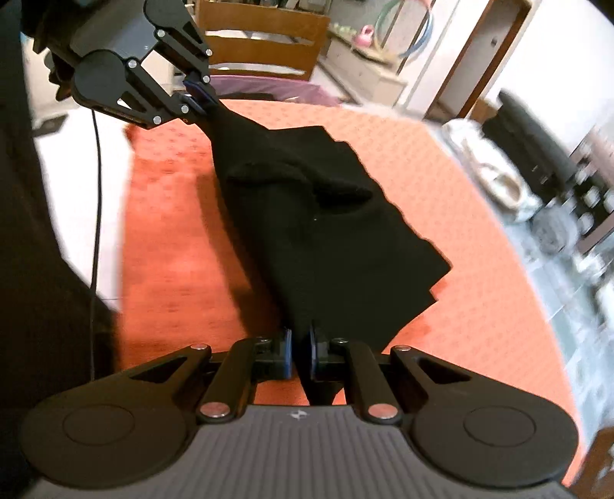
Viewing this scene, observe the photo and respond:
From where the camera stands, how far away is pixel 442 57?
1951mm

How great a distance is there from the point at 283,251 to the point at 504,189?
0.519 m

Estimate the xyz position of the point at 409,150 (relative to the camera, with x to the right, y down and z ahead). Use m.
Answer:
(0.200, -0.201, 0.474)

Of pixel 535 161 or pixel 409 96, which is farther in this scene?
pixel 409 96

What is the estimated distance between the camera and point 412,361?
77 millimetres

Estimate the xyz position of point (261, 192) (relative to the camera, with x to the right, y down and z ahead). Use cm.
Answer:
(-3.0, -5.0, 20.8)

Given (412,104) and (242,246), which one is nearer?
(242,246)

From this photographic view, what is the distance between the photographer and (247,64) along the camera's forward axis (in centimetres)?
74.5

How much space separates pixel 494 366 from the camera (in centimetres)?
27.3

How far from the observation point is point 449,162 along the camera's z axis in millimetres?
507

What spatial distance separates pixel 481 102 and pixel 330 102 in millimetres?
464

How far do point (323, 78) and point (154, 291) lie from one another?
296.4 centimetres

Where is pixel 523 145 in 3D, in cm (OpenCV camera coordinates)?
(49.2, -25.1, 45.0)

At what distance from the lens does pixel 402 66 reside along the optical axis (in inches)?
90.75

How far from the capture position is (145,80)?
16.8 cm

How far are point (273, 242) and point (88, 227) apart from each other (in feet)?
4.146

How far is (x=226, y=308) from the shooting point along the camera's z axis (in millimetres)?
234

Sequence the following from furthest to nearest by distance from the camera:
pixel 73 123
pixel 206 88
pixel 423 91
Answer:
pixel 423 91 > pixel 73 123 > pixel 206 88

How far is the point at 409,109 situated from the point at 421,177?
266.2 centimetres

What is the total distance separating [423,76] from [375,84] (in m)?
0.494

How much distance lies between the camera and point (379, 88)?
2324 millimetres

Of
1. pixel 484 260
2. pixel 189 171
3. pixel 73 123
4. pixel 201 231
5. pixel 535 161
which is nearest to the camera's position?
pixel 201 231

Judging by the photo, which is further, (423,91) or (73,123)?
(423,91)
